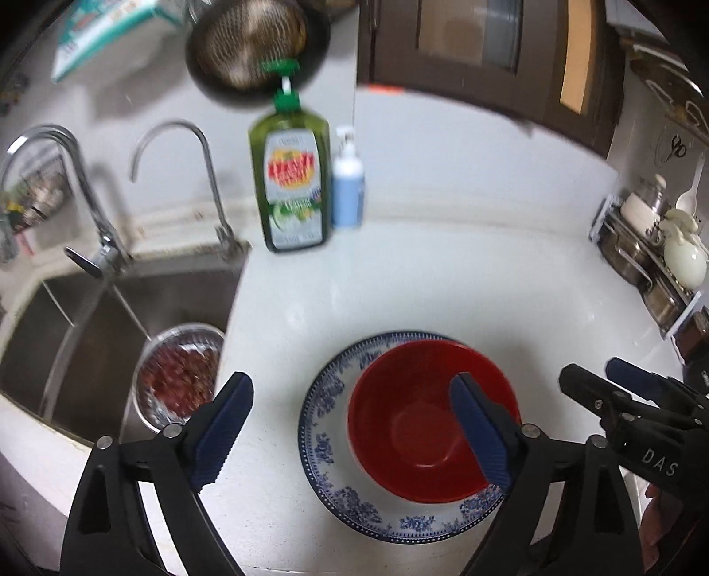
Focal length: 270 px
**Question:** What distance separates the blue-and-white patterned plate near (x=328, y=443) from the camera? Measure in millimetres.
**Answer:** 204 mm.

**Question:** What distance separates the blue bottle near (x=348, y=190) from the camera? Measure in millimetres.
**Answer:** 389 mm.

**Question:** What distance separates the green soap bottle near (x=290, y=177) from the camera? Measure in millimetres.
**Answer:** 317 mm.

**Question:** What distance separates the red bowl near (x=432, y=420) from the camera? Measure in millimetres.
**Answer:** 189 mm.

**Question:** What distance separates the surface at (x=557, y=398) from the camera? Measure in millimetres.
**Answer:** 245 mm.

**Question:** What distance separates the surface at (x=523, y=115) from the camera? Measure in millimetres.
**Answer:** 331 mm.

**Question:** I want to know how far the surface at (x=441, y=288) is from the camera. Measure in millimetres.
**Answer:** 371 mm.

